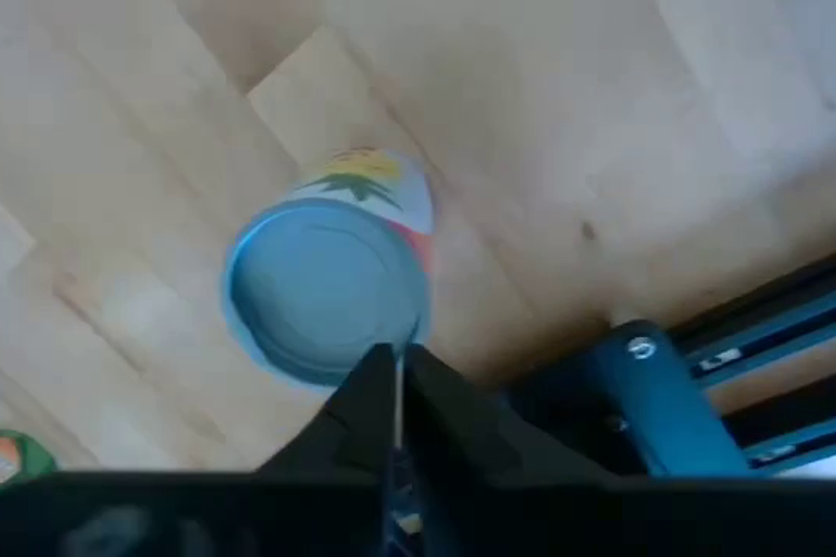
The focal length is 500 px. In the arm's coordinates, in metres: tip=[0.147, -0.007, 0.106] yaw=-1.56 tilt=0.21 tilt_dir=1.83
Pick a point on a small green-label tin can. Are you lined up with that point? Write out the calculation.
Small green-label tin can: at (6, 458)
Where the gripper would land: (414, 289)
Error right in the image: about -0.252 m
Error up in the image: about -0.169 m
Image right, in the arm's axes = (cos(yaw), sin(yaw)) = (cos(-1.56), sin(-1.56)) = (0.011, -1.000)
Image up, in the arm's axes = (-sin(yaw), cos(yaw)) = (1.000, 0.011)
Move = error right * image right + error up * image up = -0.252 * (0.011, -1.000) + (-0.169) * (1.000, 0.011) = (-0.172, 0.250) m
Goal = tip + move = (0.147, -0.007) + (-0.172, 0.250) = (-0.025, 0.243) m
Distance to move = sqrt((-0.172)^2 + 0.250^2) = 0.303 m
Lined up (within 0.02 m)? 0.303 >= 0.02, so no
